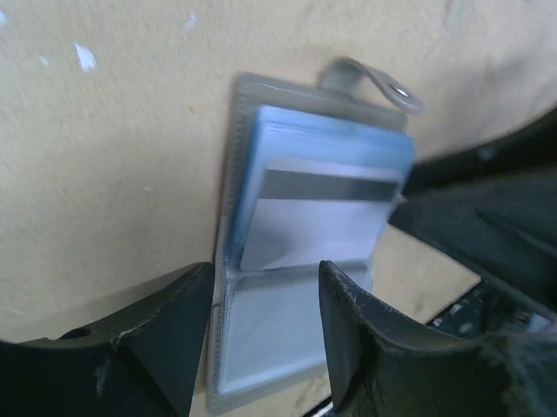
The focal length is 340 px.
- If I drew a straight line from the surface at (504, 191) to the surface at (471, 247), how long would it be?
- 0.027 meters
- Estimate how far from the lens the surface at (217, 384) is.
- 0.168 meters
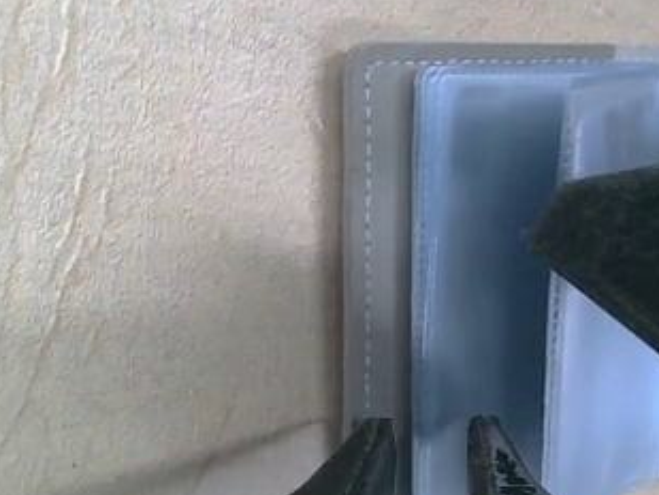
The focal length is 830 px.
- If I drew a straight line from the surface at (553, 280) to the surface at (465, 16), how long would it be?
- 0.050 meters
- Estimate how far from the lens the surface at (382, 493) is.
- 0.122 meters
